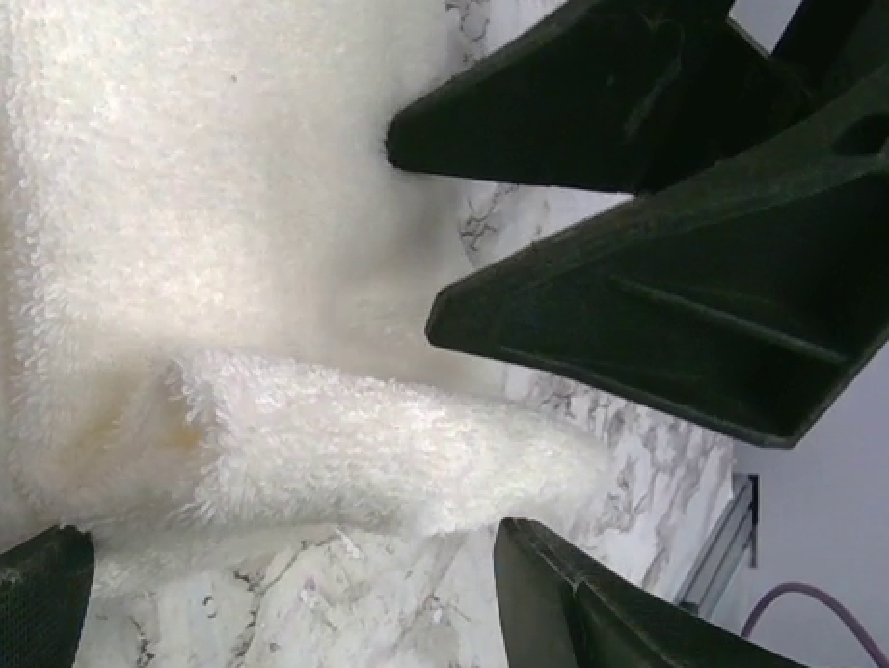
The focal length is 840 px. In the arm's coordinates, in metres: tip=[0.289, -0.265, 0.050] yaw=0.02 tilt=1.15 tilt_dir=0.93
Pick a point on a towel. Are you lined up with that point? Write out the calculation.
Towel: at (195, 253)
Spot straight below the gripper: (291, 537)
Offset right in the image ≈ 0.000 m
Offset up in the image ≈ 0.052 m
Image right, in the arm's axes = (cos(yaw), sin(yaw)) = (cos(0.02), sin(0.02)) = (1.000, 0.020)
Image up, in the arm's axes = (-sin(yaw), cos(yaw)) = (-0.020, 1.000)
Move = offset right × image right + offset up × image up = 0.000 × (1.000, 0.020) + 0.052 × (-0.020, 1.000) = (-0.001, 0.052) m
Target = tip + move = (0.289, -0.265) + (-0.001, 0.052) = (0.288, -0.213) m
Distance to move = √((-0.001)² + 0.052²) = 0.052 m
Lined up (within 0.02 m)? 0.052 ≥ 0.02, so no
